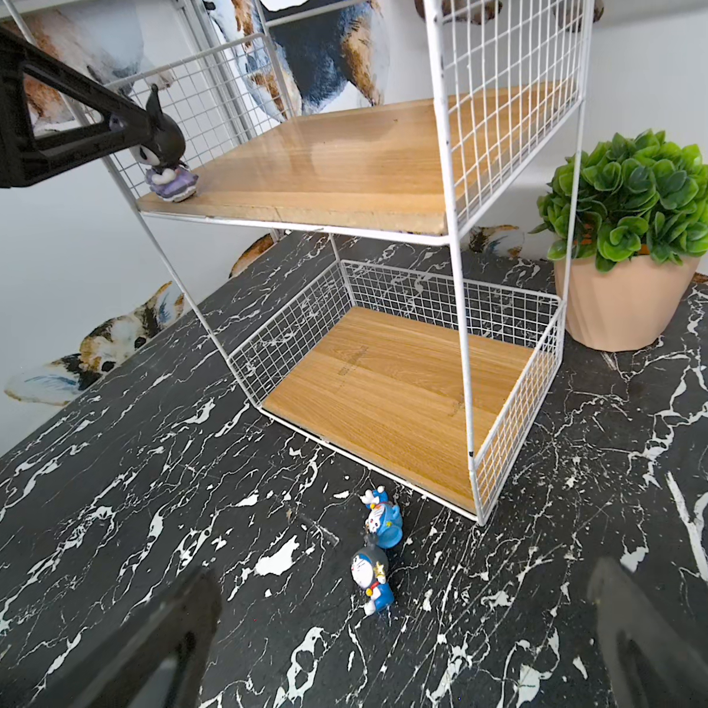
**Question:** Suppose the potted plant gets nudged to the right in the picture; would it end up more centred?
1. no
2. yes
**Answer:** 1. no

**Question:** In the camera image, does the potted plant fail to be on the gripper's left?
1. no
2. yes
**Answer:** 2. yes

